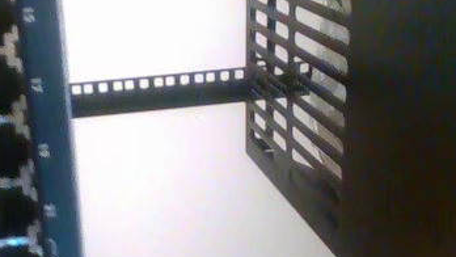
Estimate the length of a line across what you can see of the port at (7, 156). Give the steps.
Actual span ≈ 1.1 cm
Edges: (4, 125), (10, 177)
Span in the image = √((10 − 4)² + (177 − 125)²) = 52 px
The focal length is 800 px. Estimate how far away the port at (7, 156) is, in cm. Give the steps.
Distance = focal length × actual span ÷ span in the image = 800 × 1.1 ÷ 52 = 16.9 cm
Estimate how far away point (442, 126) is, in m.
0.31
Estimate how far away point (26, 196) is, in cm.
17.0
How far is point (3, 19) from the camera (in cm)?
15.5
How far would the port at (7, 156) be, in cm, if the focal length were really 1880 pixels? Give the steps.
Distance = focal length × actual span ÷ span in the image = 1880 × 1.1 ÷ 52 = 39.8 cm
